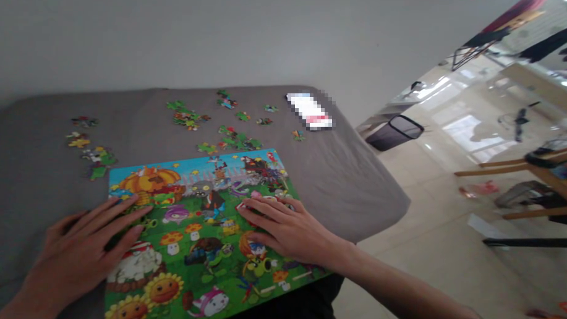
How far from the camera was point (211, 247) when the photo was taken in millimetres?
291

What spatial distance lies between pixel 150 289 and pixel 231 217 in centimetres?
14.2

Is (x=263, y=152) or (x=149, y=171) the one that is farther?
(x=263, y=152)

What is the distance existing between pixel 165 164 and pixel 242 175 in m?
0.139

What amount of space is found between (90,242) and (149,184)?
0.114 m

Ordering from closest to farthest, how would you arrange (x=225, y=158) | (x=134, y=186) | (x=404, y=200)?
1. (x=134, y=186)
2. (x=225, y=158)
3. (x=404, y=200)

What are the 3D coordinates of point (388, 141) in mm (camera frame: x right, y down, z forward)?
(699, -172, 1398)

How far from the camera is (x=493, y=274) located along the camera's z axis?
3.829 ft

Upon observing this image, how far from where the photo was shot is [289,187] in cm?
39.0

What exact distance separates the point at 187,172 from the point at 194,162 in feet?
0.095

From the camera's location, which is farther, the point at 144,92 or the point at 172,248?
the point at 144,92

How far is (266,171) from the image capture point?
390mm

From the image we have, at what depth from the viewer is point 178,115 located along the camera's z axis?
1.298 ft

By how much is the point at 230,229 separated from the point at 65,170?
0.925 feet

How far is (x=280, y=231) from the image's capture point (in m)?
0.292

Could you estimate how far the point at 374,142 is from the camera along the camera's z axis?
1.461 m

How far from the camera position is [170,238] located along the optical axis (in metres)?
0.281

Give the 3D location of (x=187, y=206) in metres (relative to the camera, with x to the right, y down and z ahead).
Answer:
(-0.154, 0.099, 0.312)

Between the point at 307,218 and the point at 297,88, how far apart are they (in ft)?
1.471

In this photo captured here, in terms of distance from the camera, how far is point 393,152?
1.515 m

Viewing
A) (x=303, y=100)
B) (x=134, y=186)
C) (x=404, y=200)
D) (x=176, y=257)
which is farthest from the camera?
(x=303, y=100)

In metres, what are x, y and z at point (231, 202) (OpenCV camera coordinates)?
(-0.089, 0.098, 0.338)
